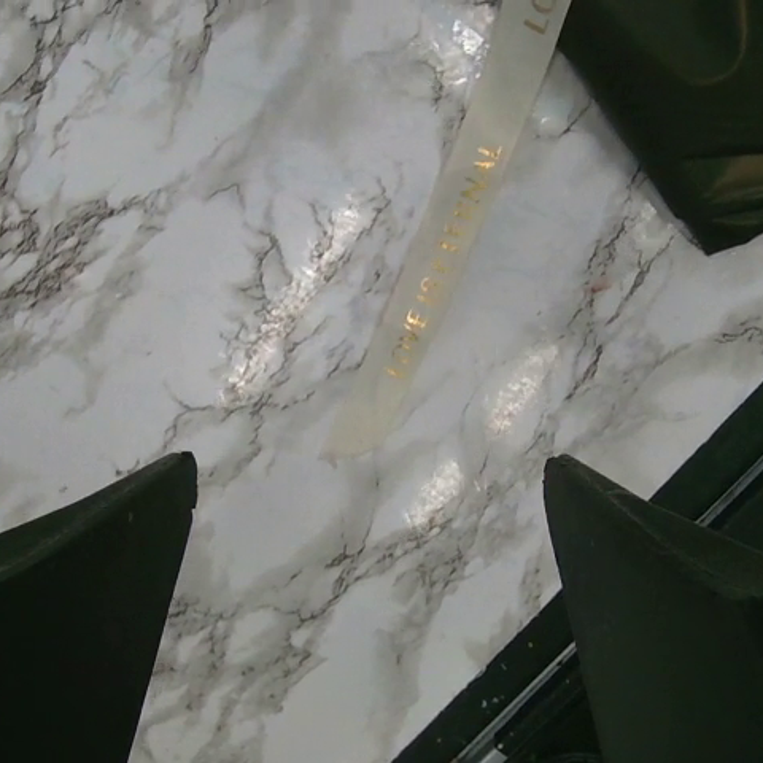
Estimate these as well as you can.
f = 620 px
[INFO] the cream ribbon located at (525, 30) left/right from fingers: 2.3 inches right
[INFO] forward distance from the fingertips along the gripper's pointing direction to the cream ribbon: 7.3 inches
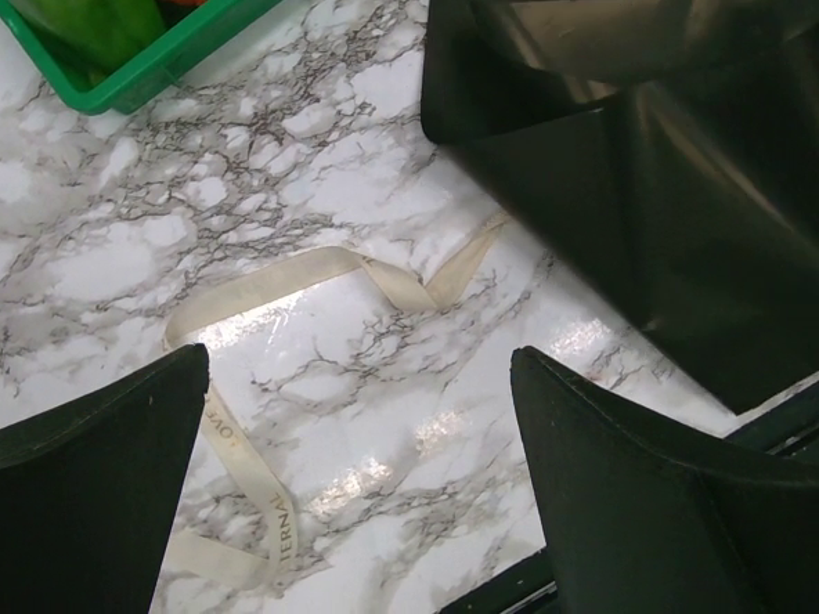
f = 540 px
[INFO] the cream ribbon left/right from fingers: 4.9 inches left
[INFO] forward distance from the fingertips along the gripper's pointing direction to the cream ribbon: 0.9 inches
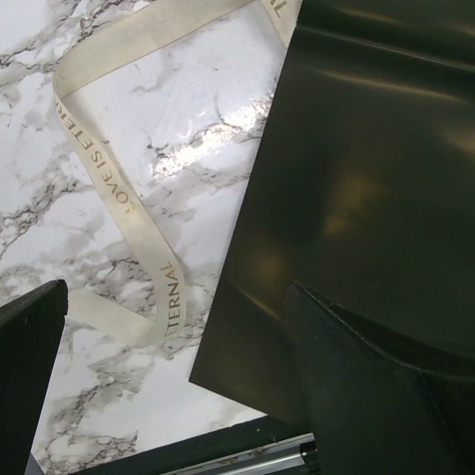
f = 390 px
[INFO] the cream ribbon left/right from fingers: 0.2 inches left
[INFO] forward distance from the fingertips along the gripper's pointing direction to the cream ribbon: 7.4 inches
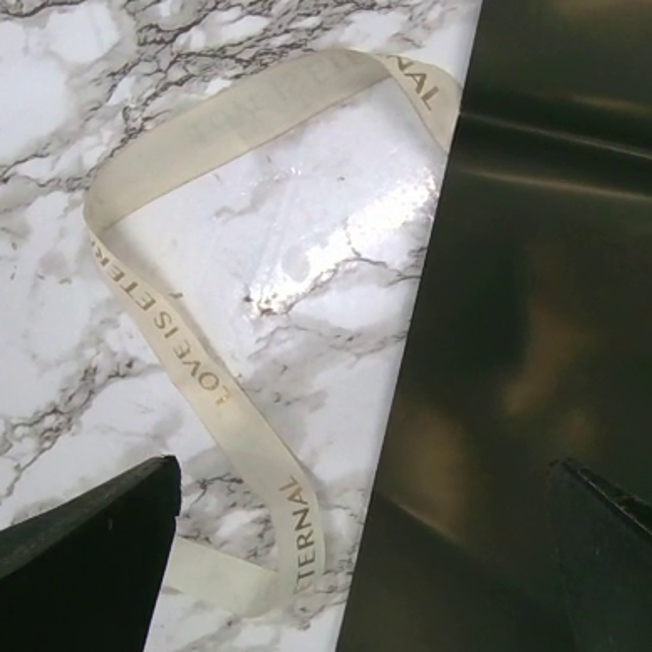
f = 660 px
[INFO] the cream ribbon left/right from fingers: 1.6 inches left
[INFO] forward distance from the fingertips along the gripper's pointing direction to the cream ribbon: 7.3 inches
